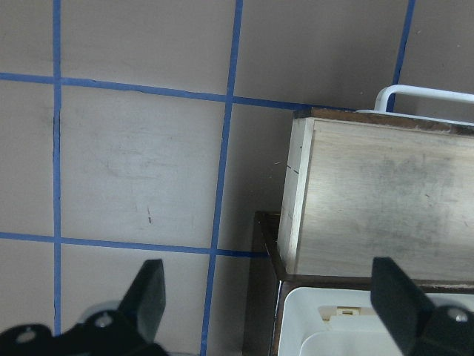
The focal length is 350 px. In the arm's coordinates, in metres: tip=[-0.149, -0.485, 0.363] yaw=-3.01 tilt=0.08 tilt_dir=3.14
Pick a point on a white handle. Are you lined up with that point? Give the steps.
White handle: pixel (402, 89)
Where the gripper would land: (236, 150)
Offset right in the image ≈ 0.167 m
Offset up in the image ≈ 0.081 m
Image right, in the arm's axes = (cos(yaw), sin(yaw)) = (cos(-3.01), sin(-3.01)) = (-0.991, -0.131)
Image up, in the arm's axes = (-sin(yaw), cos(yaw)) = (0.131, -0.991)
Move = offset right × image right + offset up × image up = 0.167 × (-0.991, -0.131) + 0.081 × (0.131, -0.991) = (-0.155, -0.102) m
New position = tip + move = (-0.149, -0.485) + (-0.155, -0.102) = (-0.304, -0.587) m
Length of the move = √((-0.155)² + (-0.102)²) = 0.186 m
Lined up (within 0.02 m)? 0.186 ≥ 0.02, so no
